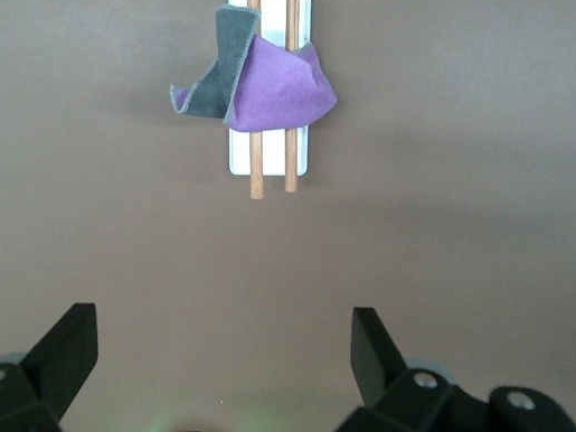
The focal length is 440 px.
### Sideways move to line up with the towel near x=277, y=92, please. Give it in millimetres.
Right by 35 millimeters

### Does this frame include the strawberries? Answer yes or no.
No

